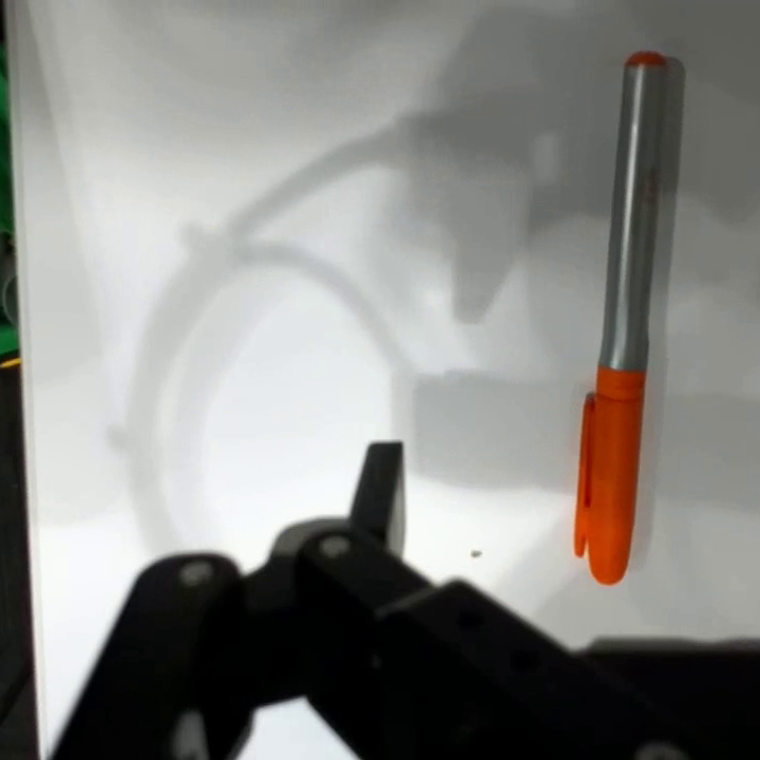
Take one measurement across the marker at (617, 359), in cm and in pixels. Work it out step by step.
Actual size: about 13.8 cm
Opposite edges: (598, 583), (644, 52)
Apparent size = sqrt((644 - 598)^2 + (583 - 52)^2) = 533 px
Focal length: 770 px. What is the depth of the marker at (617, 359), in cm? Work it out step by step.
Depth = focal length * actual size / apparent size = 770 * 13.8 / 533 = 19.9 cm
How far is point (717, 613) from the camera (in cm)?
22.9
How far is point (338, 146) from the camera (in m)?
0.196
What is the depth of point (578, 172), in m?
0.194
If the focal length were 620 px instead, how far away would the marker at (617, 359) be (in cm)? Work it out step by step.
Depth = focal length * actual size / apparent size = 620 * 13.8 / 533 = 16.1 cm
